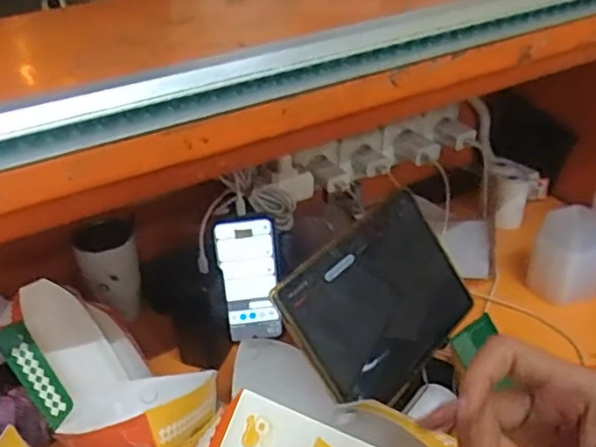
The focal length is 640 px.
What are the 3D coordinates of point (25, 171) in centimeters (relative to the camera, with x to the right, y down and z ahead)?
(-15.5, -3.0, 35.9)

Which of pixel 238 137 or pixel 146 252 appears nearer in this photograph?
pixel 238 137

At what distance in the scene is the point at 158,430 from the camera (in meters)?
0.534

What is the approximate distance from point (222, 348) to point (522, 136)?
610 mm

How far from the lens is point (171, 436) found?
1.775 feet

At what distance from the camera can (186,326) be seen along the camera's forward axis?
0.813 meters

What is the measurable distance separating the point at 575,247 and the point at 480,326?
260mm

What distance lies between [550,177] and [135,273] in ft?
2.417

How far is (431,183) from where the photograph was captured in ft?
3.646

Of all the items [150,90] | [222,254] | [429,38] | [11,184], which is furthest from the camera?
[222,254]

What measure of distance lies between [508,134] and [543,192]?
0.127m

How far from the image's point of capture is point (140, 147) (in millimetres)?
396

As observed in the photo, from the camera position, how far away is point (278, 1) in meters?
0.745

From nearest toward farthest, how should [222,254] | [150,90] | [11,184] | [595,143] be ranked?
[11,184] < [150,90] < [222,254] < [595,143]

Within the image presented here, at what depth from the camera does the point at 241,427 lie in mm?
294

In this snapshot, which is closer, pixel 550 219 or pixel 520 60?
pixel 520 60

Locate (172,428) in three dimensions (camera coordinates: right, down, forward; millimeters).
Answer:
(-110, 180, 544)

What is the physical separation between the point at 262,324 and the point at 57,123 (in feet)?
1.611

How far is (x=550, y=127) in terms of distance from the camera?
42.52 inches

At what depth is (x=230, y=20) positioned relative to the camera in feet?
2.275

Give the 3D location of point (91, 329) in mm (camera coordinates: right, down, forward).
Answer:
(-211, 108, 636)

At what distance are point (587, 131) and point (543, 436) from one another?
898mm
